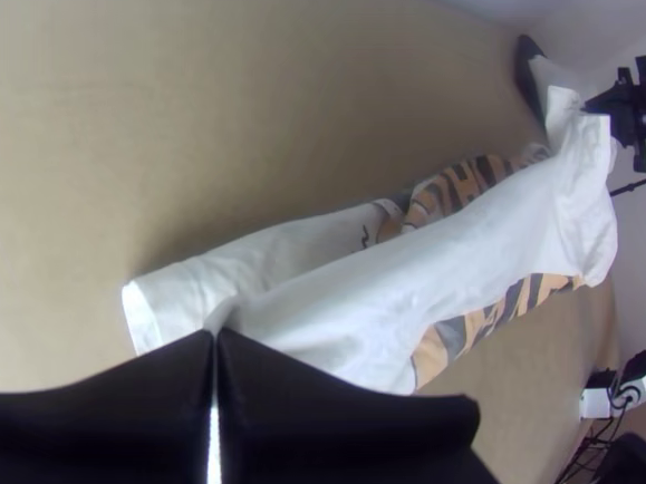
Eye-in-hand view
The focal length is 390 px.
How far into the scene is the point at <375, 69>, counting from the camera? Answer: Around 357 mm
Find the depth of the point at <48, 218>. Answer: Around 180 mm
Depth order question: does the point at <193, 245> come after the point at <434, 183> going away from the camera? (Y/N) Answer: N
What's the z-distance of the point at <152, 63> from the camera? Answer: Around 234 mm
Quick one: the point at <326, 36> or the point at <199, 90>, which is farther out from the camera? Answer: The point at <326, 36>
